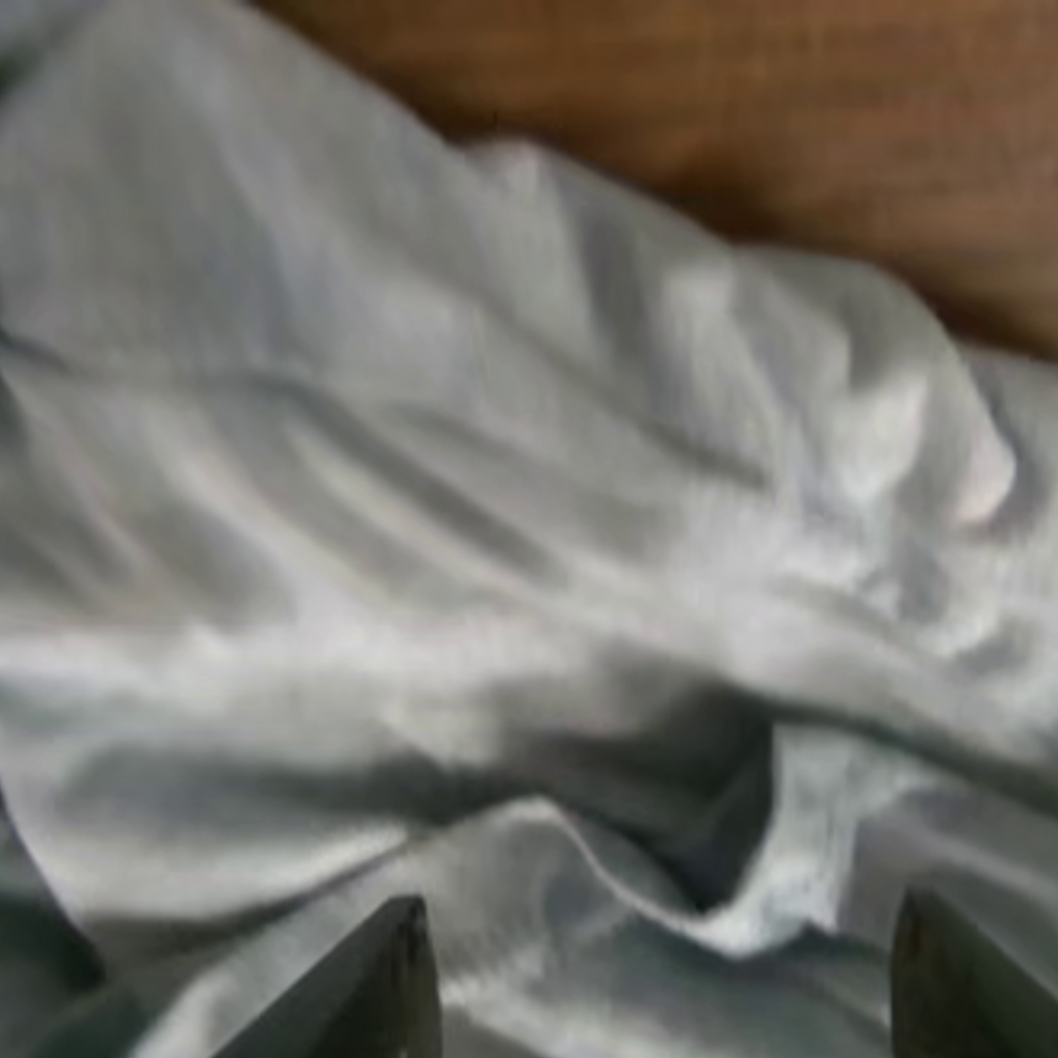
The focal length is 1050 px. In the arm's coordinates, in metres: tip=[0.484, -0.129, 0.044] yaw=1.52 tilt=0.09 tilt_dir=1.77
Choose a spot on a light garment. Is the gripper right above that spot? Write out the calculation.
Light garment: pixel (447, 540)
Going straight down, the gripper lands at: (637, 689)
Error right in the picture ~ -0.022 m
Error up in the picture ~ 0.024 m
Picture right, in the arm's axes = (cos(yaw), sin(yaw)) = (cos(1.52), sin(1.52)) = (0.051, 0.999)
Picture up, in the arm's axes = (-sin(yaw), cos(yaw)) = (-0.999, 0.051)
Move = error right * picture right + error up * picture up = -0.022 * (0.051, 0.999) + 0.024 * (-0.999, 0.051) = (-0.025, -0.021) m
New position = tip + move = (0.484, -0.129) + (-0.025, -0.021) = (0.459, -0.150) m
Length of the move = sqrt((-0.025)**2 + (-0.021)**2) = 0.033 m
Lined up (within 0.02 m)? 0.033 >= 0.02, so no
